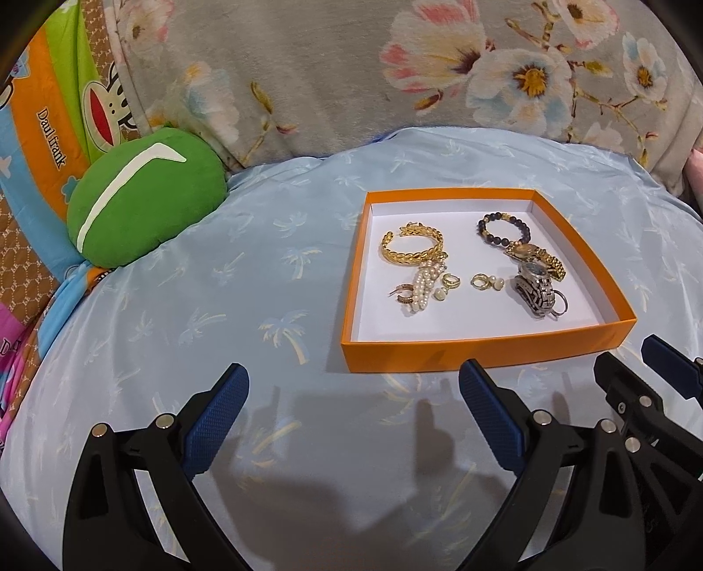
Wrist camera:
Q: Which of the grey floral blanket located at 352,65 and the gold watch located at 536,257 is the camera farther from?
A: grey floral blanket
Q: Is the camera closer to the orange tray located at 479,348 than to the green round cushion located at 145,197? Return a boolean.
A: True
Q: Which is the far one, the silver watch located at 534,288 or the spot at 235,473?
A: silver watch located at 534,288
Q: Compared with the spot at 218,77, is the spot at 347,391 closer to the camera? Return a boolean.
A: True
